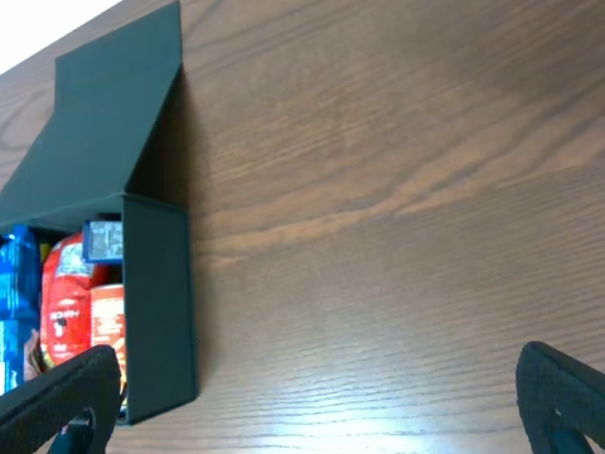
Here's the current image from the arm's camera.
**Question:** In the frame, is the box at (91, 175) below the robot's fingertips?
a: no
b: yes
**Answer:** a

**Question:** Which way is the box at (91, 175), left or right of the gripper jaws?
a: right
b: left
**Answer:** b

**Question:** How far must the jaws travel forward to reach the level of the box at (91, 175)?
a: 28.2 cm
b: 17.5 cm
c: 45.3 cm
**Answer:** a

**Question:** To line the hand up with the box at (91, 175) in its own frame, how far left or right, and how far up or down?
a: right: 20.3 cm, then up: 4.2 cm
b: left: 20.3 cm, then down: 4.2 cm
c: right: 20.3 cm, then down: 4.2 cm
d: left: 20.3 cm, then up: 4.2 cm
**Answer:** b

